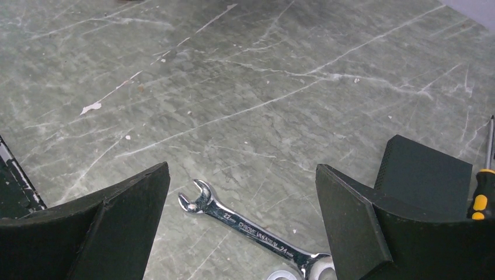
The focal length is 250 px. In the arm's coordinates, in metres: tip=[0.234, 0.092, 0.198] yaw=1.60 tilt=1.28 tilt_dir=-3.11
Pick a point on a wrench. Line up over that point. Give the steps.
Wrench: pixel (251, 224)
Spot straight below the gripper: (249, 212)
Gap right in the picture ≈ 0.003 m
Gap up in the picture ≈ -0.014 m
Picture right, in the arm's axes = (cos(yaw), sin(yaw)) = (cos(1.60), sin(1.60)) = (-0.029, 1.000)
Picture up, in the arm's axes = (-sin(yaw), cos(yaw)) = (-1.000, -0.029)
Move = gap right · picture right + gap up · picture up = 0.003 · (-0.029, 1.000) + (-0.014) · (-1.000, -0.029) = (0.014, 0.003) m
Target = tip + move = (0.234, 0.092) + (0.014, 0.003) = (0.248, 0.095) m
Distance to move = √(0.014² + 0.003²) = 0.014 m
Lined up before moving (within 0.02 m)? 0.014 < 0.02, so yes
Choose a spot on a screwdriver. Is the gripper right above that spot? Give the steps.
Screwdriver: pixel (480, 203)
Spot straight below the gripper: (249, 212)
Gap right in the picture ≈ 0.284 m
Gap up in the picture ≈ 0.008 m
Picture right, in the arm's axes = (cos(yaw), sin(yaw)) = (cos(1.60), sin(1.60)) = (-0.029, 1.000)
Picture up, in the arm's axes = (-sin(yaw), cos(yaw)) = (-1.000, -0.029)
Move = gap right · picture right + gap up · picture up = 0.284 · (-0.029, 1.000) + 0.008 · (-1.000, -0.029) = (-0.016, 0.284) m
Target = tip + move = (0.234, 0.092) + (-0.016, 0.284) = (0.218, 0.376) m
Distance to move = √((-0.016)² + 0.284²) = 0.284 m
Lined up (within 0.02 m)? 0.284 ≥ 0.02, so no
